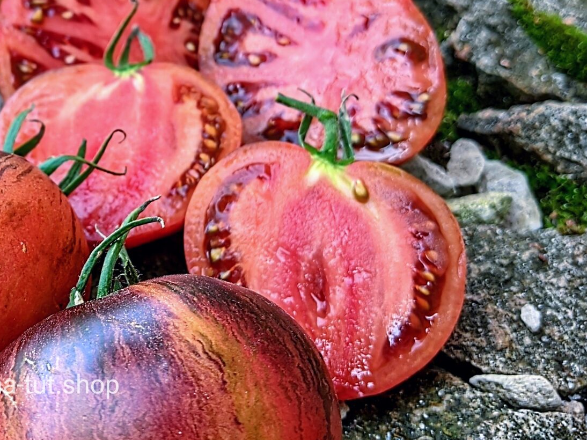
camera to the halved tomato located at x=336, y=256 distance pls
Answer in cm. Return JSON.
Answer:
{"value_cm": 32.3}
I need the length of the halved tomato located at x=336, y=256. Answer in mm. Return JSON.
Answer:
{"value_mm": 79}
